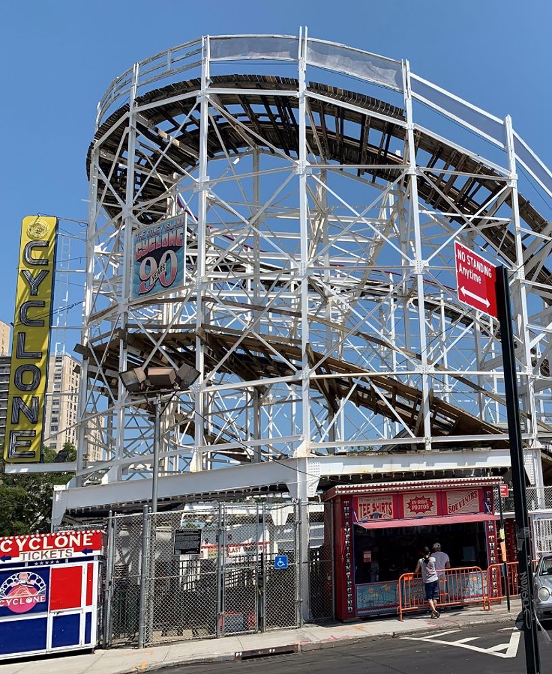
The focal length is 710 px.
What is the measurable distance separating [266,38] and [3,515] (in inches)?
1677

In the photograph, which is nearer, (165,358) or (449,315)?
(165,358)

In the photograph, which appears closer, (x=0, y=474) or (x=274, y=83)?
(x=274, y=83)

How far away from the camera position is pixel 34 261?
2644cm

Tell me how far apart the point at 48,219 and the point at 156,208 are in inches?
161

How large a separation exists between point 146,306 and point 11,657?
12471 mm

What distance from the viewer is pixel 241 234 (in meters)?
21.5

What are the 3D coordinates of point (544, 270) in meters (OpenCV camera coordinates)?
(9.55, -2.36, 25.23)

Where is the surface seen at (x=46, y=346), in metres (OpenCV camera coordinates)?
(-8.24, 0.35, 25.58)

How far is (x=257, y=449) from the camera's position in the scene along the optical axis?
23406mm

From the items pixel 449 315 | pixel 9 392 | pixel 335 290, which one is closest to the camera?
pixel 9 392

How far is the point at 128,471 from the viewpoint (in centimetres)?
2516

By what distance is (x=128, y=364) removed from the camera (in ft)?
78.9

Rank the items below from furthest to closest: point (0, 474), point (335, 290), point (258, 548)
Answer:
point (0, 474) > point (335, 290) > point (258, 548)

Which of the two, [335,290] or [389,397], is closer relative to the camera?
[389,397]

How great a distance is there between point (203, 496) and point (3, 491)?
39.6 metres

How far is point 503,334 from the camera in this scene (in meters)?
6.37

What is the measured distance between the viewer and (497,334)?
86.9 feet

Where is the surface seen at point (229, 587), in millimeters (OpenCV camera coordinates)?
(-933, 4989, 14148)

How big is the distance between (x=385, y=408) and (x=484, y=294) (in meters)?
15.7

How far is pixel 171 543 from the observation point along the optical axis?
1448cm

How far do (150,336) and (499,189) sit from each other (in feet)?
40.3

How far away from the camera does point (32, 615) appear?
1266 centimetres
